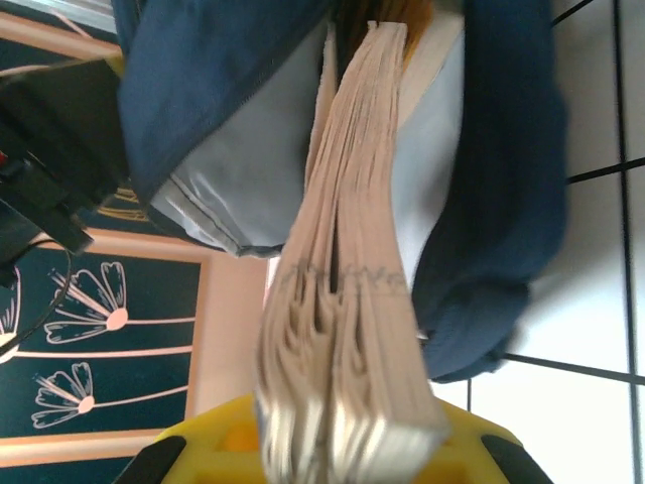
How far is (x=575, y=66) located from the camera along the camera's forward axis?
22.0 centimetres

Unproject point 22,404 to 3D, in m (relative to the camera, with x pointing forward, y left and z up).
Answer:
(0.614, 0.467, -0.247)

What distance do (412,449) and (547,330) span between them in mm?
201

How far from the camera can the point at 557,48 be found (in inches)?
9.12

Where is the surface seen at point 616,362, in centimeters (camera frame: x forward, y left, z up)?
(18.4, -13.7, -5.4)

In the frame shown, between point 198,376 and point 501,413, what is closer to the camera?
point 501,413

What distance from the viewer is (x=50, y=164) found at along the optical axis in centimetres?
18.0

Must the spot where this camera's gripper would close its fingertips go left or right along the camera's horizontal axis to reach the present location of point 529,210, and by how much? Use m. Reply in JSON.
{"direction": "right", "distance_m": 0.100}

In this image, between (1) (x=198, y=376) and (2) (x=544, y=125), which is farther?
(1) (x=198, y=376)

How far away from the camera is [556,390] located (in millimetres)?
208

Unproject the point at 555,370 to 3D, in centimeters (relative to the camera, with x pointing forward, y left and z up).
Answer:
(21.0, -12.4, -6.6)

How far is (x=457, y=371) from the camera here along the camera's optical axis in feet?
0.839

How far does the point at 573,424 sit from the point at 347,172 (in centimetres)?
20.0

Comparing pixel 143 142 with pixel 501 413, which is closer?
pixel 143 142

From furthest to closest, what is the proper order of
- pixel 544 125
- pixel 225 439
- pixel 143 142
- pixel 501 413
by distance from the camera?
1. pixel 501 413
2. pixel 544 125
3. pixel 143 142
4. pixel 225 439

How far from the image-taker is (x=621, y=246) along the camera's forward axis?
18.9 cm

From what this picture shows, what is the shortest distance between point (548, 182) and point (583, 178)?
0.105ft

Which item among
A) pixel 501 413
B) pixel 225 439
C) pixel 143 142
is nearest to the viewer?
pixel 225 439

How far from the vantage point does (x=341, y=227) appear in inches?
2.77

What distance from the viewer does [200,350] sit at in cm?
74.1

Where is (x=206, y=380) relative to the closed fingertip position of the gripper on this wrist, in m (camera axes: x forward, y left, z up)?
(0.646, 0.219, -0.216)

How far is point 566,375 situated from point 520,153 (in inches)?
4.59

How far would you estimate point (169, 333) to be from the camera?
72.5cm

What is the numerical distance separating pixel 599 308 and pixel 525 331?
4.4 cm

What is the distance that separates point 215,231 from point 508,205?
15.5 centimetres

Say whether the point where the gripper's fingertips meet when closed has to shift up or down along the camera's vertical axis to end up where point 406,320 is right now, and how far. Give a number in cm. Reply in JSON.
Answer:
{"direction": "up", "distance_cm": 2.3}

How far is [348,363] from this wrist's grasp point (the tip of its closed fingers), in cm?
4.1
